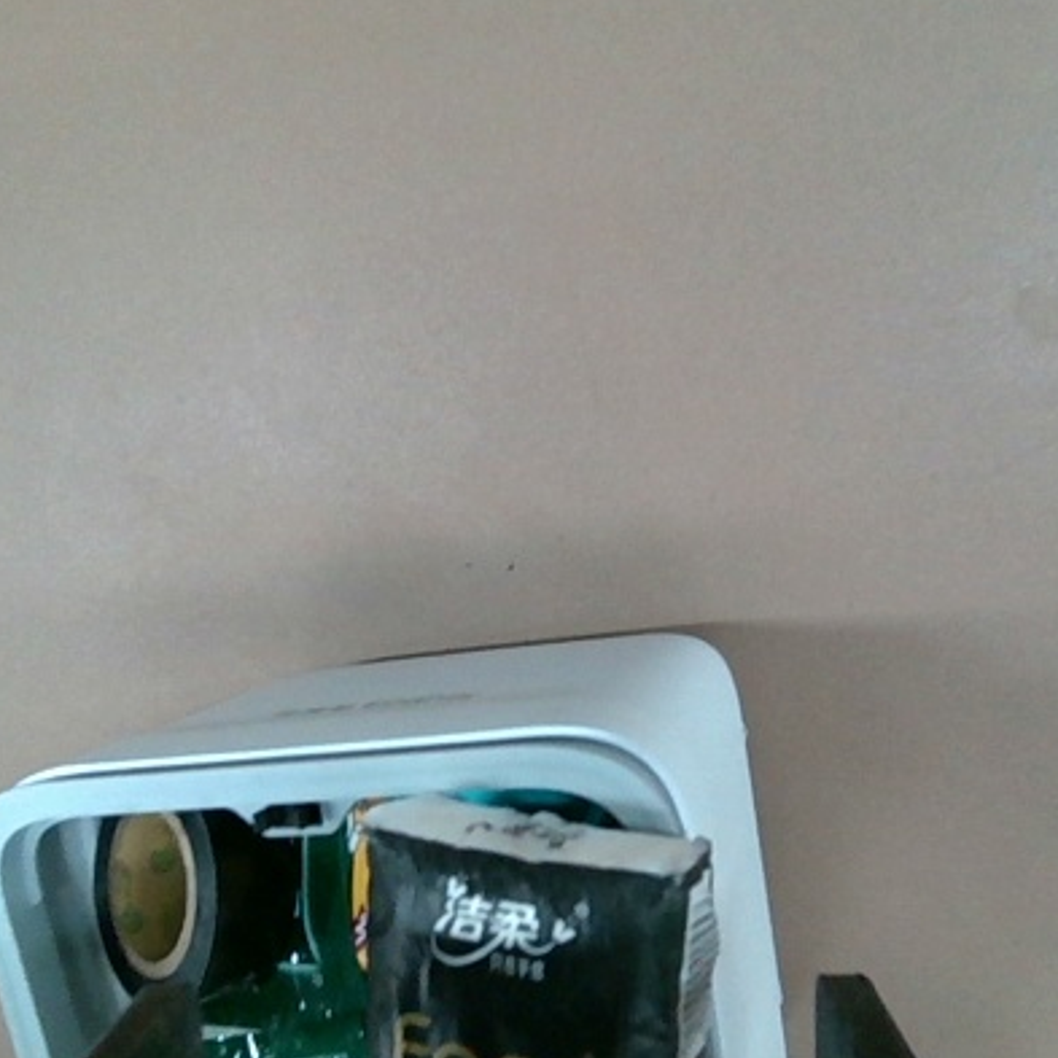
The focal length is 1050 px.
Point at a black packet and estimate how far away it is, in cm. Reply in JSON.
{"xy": [531, 1045], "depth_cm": 15.9}
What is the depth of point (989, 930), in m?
0.282
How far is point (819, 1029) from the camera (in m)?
0.146
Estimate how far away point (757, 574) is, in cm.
27.9
